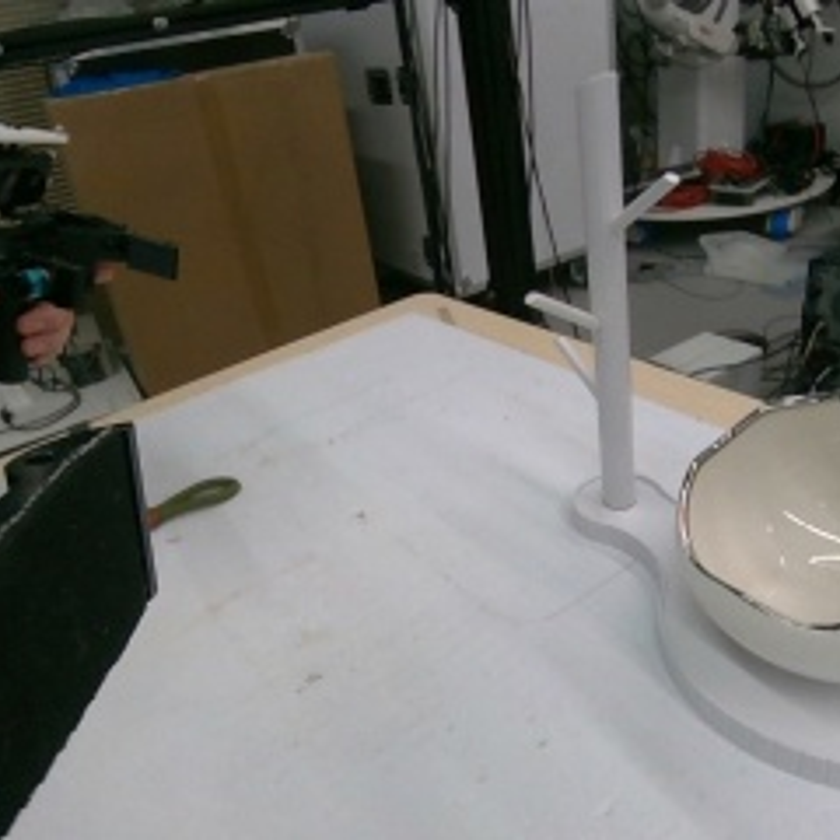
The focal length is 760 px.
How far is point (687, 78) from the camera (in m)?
3.124
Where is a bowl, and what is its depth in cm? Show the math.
Pixel: (789, 540)
Edge pixels: (777, 405), (814, 679)
Size in the image = √((814 - 777)² + (679 - 405)²) = 276 px
Physical size ≈ 13.0 cm
Distance from the camera = focal length · physical size / size in the image = 760 · 13.0 / 276 = 35.8 cm
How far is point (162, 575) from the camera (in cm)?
50.9
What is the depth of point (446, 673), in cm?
39.2
